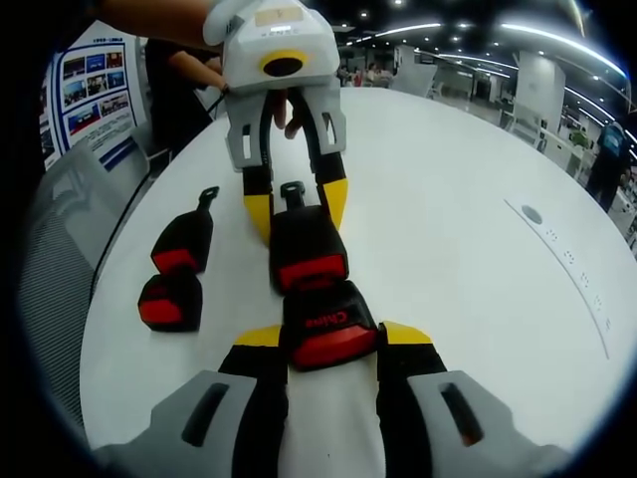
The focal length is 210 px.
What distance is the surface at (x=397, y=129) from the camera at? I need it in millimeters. Approx. 415 mm
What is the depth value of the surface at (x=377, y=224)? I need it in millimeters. Approx. 190 mm
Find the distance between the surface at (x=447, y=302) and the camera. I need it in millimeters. Approx. 127 mm
